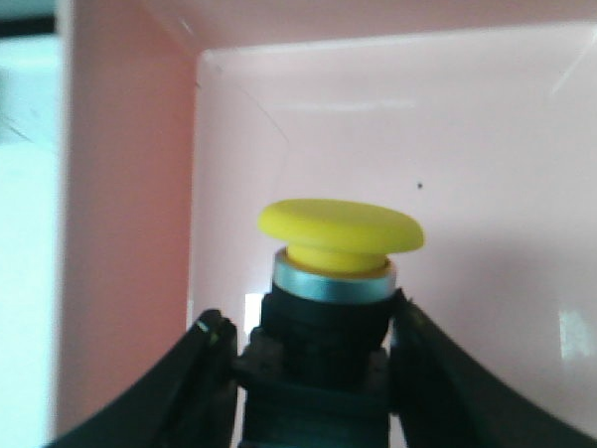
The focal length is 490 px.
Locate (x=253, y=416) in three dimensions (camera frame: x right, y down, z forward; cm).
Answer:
(-0.8, 3.4, 8.9)

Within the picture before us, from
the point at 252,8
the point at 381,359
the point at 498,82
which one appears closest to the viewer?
the point at 381,359

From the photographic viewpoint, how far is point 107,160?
20.1 cm

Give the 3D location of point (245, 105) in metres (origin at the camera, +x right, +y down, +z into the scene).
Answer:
(-0.031, -0.070, 0.288)

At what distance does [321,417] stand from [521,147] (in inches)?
8.31

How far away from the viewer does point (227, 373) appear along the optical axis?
8.5 cm

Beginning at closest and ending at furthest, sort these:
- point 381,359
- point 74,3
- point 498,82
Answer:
point 381,359 < point 74,3 < point 498,82

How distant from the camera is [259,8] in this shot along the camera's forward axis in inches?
9.44

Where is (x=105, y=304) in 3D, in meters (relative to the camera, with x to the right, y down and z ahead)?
(-0.077, 0.032, 0.199)

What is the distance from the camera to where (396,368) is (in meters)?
0.085

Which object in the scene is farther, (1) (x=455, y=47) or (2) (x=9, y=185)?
(2) (x=9, y=185)

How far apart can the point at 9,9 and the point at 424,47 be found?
24.5 centimetres

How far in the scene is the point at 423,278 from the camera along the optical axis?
25.8cm

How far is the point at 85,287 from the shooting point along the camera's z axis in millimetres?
189

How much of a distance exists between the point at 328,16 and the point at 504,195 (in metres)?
0.129

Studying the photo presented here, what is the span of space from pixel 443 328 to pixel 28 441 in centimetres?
25.1

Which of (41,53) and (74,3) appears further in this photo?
(41,53)

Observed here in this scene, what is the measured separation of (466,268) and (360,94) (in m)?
0.111

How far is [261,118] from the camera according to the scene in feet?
0.937

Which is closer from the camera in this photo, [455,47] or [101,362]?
[101,362]

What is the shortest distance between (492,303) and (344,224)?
7.03 inches

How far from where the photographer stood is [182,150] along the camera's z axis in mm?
258

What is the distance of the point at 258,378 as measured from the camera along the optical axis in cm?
9.5
